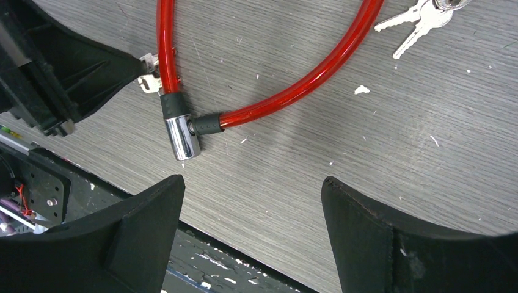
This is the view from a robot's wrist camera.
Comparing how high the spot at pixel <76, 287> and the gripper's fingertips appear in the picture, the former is lower.
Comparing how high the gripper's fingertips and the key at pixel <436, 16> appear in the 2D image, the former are lower.
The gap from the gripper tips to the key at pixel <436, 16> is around 6 inches.
